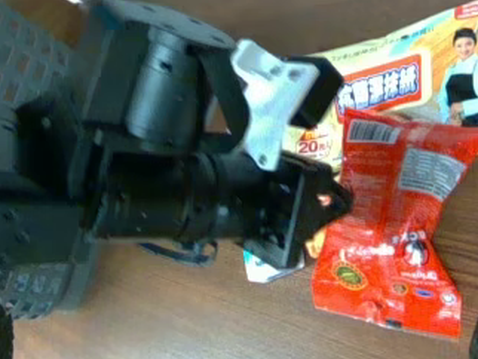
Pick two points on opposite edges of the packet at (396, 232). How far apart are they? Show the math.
Physical size ≈ 15.5 cm
Opposite edges: (383, 326), (413, 122)
Apparent size = √((413 - 383)² + (326 - 122)²) = 206 px
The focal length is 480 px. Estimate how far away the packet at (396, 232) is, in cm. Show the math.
Distance = focal length × physical size / apparent size = 480 × 15.5 / 206 = 36.1 cm
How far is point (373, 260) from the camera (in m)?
0.362
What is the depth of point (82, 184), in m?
0.226
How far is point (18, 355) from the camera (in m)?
0.726
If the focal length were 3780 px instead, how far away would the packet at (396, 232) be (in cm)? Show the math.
Distance = focal length × physical size / apparent size = 3780 × 15.5 / 206 = 284.4 cm
